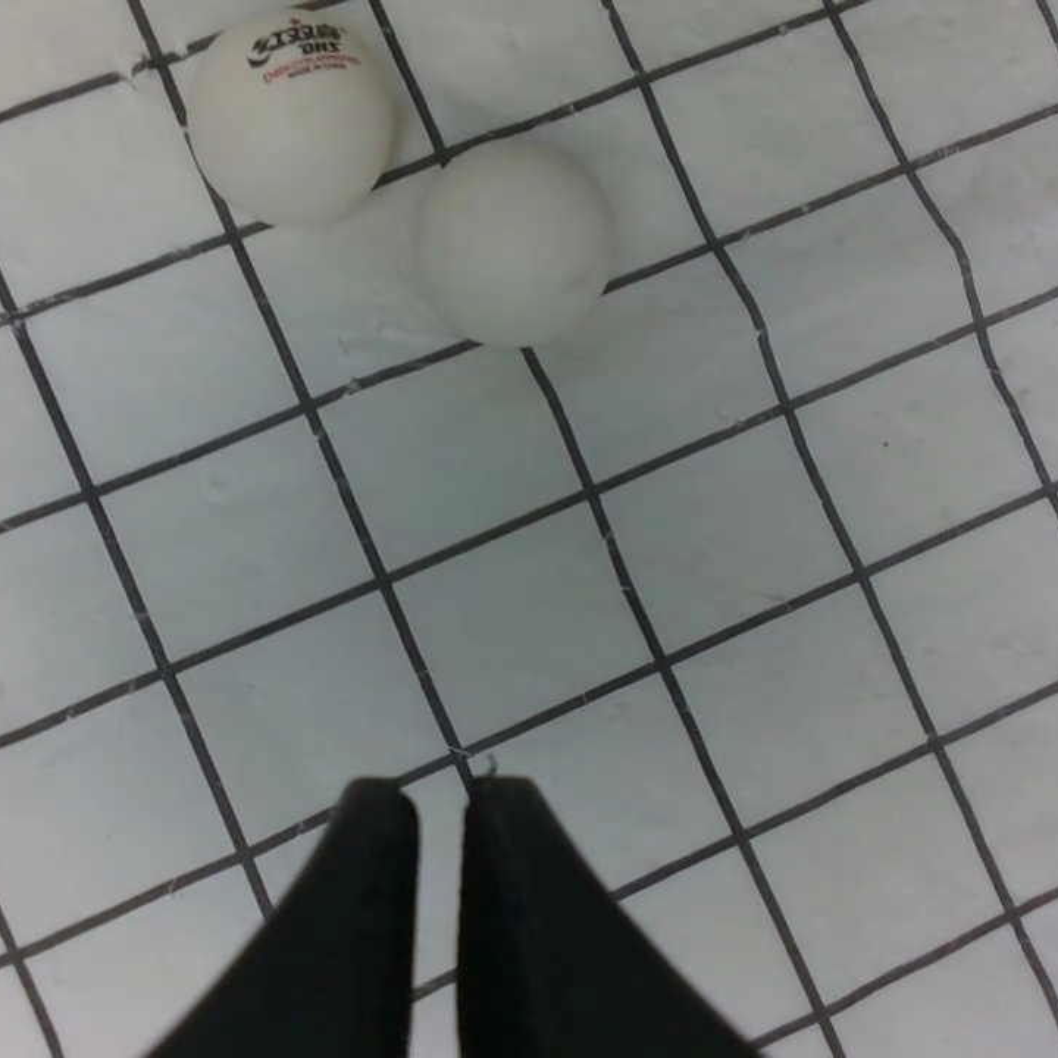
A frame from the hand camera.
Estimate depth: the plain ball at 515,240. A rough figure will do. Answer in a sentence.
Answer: The plain ball at 515,240 has a depth from the camera of 25 centimetres.
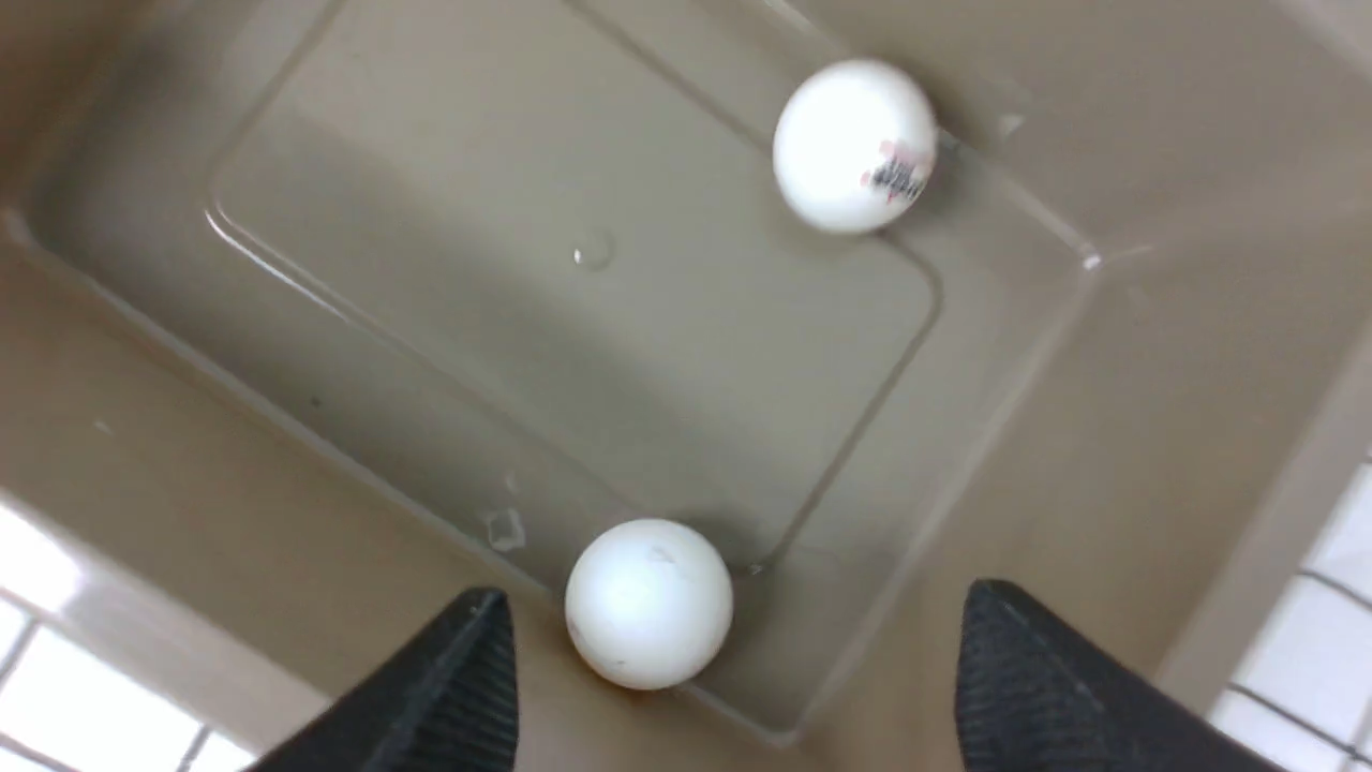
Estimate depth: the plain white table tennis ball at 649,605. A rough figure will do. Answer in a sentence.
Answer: The plain white table tennis ball at 649,605 has a depth from the camera of 22 centimetres.
